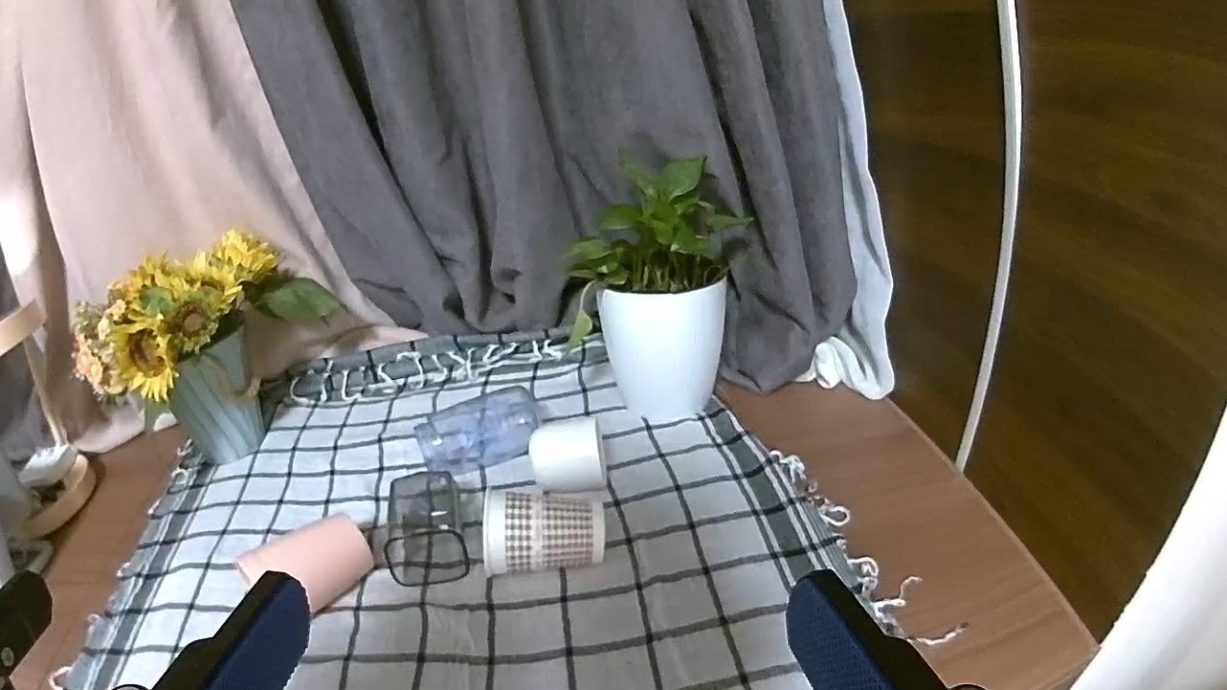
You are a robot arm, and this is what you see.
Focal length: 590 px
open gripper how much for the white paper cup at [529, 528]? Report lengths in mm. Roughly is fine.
Approx. 58 millimetres
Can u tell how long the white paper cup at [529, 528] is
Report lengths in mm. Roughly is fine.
Approx. 93 millimetres
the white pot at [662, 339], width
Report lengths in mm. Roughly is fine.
Approx. 120 millimetres
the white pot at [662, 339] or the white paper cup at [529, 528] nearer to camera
The white paper cup
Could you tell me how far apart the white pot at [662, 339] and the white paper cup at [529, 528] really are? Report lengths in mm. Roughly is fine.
Approx. 245 millimetres
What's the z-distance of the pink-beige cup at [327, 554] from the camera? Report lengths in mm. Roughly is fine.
Approx. 445 millimetres
